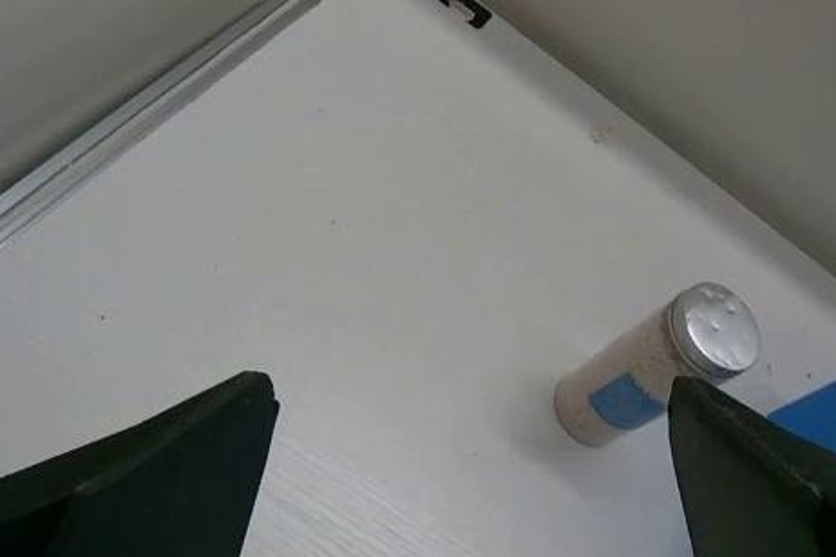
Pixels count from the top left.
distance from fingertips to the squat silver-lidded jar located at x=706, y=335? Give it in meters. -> 0.284m
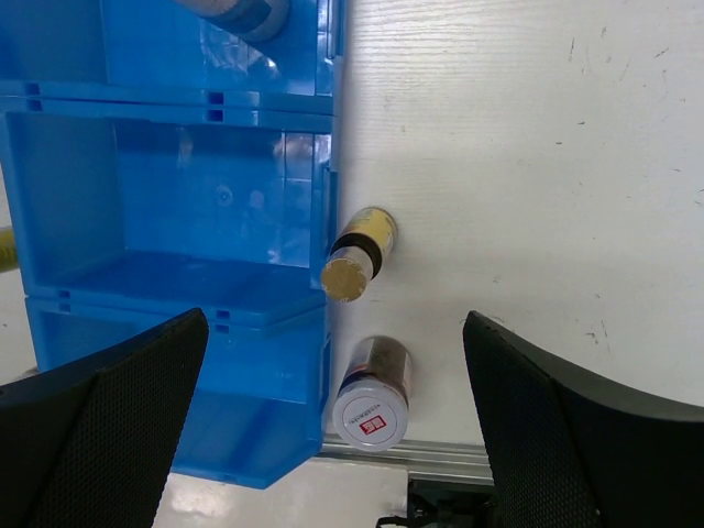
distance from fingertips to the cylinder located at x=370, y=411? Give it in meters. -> 0.217m
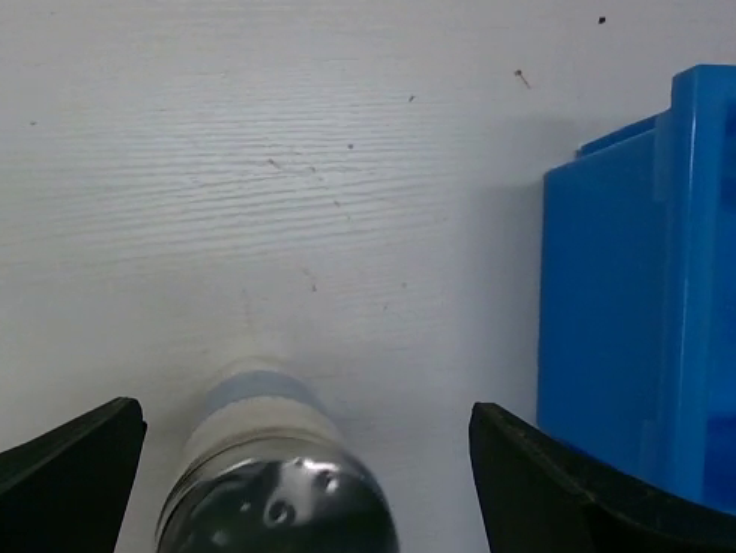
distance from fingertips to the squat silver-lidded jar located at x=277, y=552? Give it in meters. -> 0.035m
